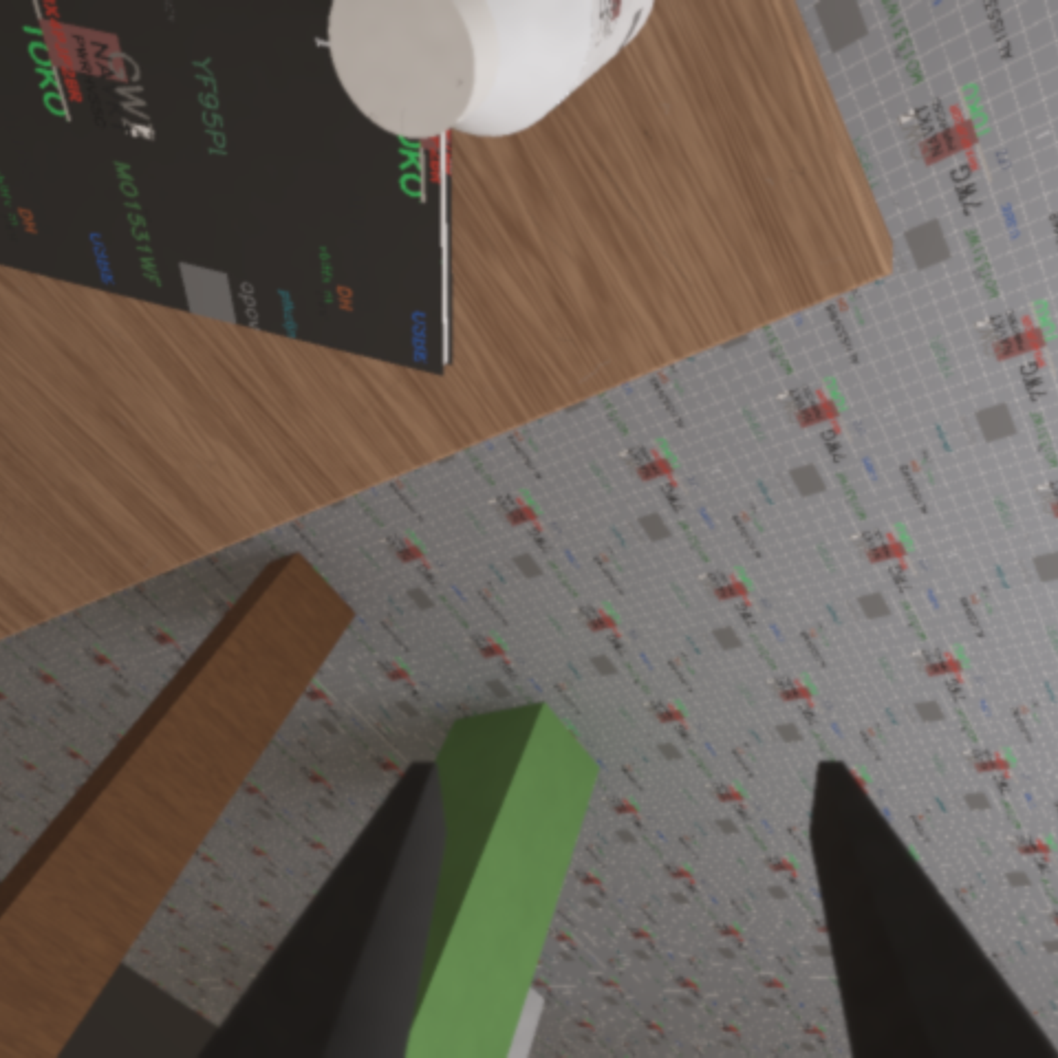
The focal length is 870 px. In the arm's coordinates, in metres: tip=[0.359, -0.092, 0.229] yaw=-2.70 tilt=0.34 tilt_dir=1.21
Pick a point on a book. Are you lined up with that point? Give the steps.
Book: at (186, 166)
Where the gripper would land: (786, 233)
Offset right in the picture ≈ -0.218 m
Offset up in the picture ≈ 0.010 m
Picture right, in the arm's axes = (cos(yaw), sin(yaw)) = (cos(-2.70), sin(-2.70)) = (-0.904, -0.427)
Picture up, in the arm's axes = (-sin(yaw), cos(yaw)) = (0.427, -0.904)
Move = offset right × picture right + offset up × picture up = -0.218 × (-0.904, -0.427) + 0.010 × (0.427, -0.904) = (0.201, 0.084) m
Target = tip + move = (0.359, -0.092) + (0.201, 0.084) = (0.560, -0.008) m
Length of the move = √(0.201² + 0.084²) = 0.218 m
Lined up (within 0.02 m)? 0.218 ≥ 0.02, so no
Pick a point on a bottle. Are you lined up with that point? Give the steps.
Bottle: at (472, 58)
Where the gripper would land: (786, 233)
Offset right in the picture ≈ -0.055 m
Offset up in the picture ≈ 0.073 m
Picture right, in the arm's axes = (cos(yaw), sin(yaw)) = (cos(-2.70), sin(-2.70)) = (-0.904, -0.427)
Picture up, in the arm's axes = (-sin(yaw), cos(yaw)) = (0.427, -0.904)
Move = offset right × picture right + offset up × picture up = -0.055 × (-0.904, -0.427) + 0.073 × (0.427, -0.904) = (0.081, -0.043) m
Target = tip + move = (0.359, -0.092) + (0.081, -0.043) = (0.440, -0.135) m
Length of the move = √(0.081² + (-0.043)²) = 0.092 m
Lined up (within 0.02 m)? 0.092 ≥ 0.02, so no
